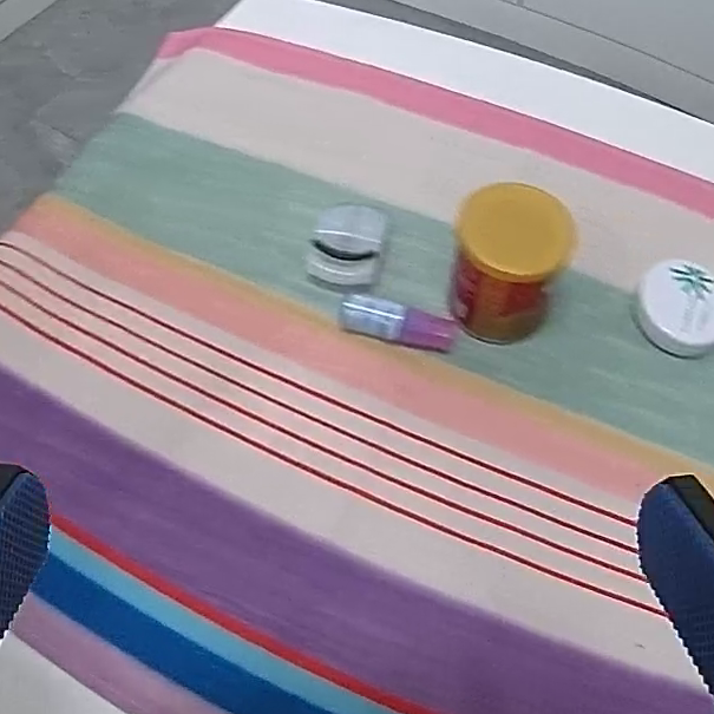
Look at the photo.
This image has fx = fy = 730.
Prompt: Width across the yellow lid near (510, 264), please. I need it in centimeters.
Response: 5.7 centimeters

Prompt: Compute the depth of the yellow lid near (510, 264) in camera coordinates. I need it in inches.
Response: 12.7 inches

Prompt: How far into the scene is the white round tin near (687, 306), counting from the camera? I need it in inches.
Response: 14.1 inches

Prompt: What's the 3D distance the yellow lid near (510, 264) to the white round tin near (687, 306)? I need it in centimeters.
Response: 11.8 centimeters

